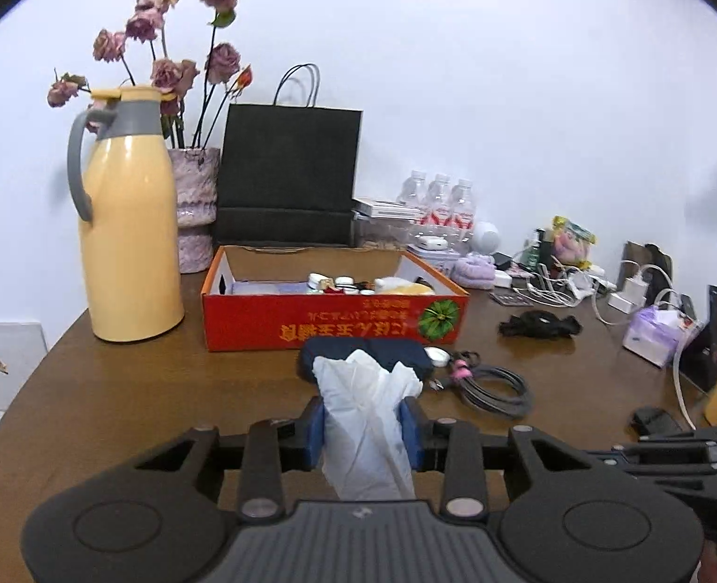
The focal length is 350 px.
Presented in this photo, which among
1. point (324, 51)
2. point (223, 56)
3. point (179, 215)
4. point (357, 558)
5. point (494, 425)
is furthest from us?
point (324, 51)

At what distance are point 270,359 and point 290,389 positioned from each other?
57mm

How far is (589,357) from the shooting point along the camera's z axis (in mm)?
458

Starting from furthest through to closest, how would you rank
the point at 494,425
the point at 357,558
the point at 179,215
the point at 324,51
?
1. the point at 324,51
2. the point at 179,215
3. the point at 494,425
4. the point at 357,558

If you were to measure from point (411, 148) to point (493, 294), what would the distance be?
0.371m

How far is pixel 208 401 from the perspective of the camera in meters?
0.294

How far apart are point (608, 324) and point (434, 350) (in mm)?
493

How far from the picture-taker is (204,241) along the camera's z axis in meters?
0.618

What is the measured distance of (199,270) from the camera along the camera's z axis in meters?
0.628

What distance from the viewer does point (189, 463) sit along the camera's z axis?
71 millimetres

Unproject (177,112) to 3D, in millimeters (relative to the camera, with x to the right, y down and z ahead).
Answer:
(-300, -306, 471)

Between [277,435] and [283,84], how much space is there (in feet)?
2.405

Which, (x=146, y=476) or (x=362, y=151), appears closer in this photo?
(x=146, y=476)

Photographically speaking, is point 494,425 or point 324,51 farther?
point 324,51

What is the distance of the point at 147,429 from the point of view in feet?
0.797

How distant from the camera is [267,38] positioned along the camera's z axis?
0.577m

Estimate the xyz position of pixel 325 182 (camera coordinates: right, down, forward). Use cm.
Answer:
(-6.1, -20.3, 62.3)

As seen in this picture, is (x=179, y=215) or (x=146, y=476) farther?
(x=179, y=215)

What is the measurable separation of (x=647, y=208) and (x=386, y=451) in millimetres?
1445

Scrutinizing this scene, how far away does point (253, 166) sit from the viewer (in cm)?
58.6

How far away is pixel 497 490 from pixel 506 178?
799 millimetres

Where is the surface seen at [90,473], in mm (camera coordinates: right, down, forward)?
(-211, 134, 182)

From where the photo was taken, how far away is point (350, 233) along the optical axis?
26.34 inches
